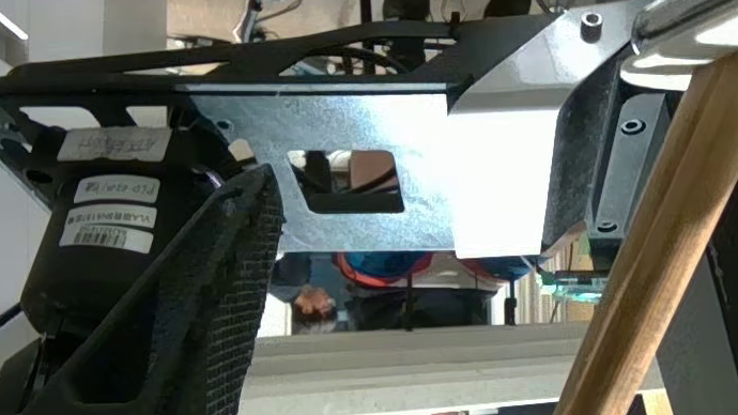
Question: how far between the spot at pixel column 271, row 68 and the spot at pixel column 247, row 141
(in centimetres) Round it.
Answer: 4 centimetres

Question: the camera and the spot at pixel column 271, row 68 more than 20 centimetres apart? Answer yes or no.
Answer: yes

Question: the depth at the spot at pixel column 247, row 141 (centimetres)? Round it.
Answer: 36 centimetres

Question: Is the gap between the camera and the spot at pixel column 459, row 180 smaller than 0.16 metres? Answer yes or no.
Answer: no

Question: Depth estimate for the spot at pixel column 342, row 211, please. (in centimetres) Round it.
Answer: 39 centimetres

